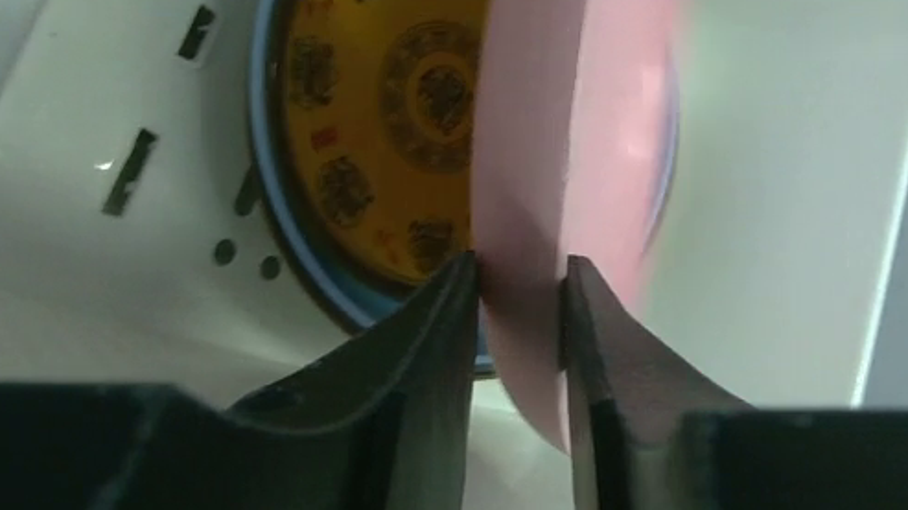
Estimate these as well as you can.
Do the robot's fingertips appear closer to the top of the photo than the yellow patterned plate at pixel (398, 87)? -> No
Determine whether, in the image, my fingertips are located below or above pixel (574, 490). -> Above
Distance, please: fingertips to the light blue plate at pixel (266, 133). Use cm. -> Approx. 10.4 centimeters
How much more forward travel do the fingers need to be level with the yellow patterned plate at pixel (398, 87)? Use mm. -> Approx. 104 millimeters
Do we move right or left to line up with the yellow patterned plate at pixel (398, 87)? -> Left
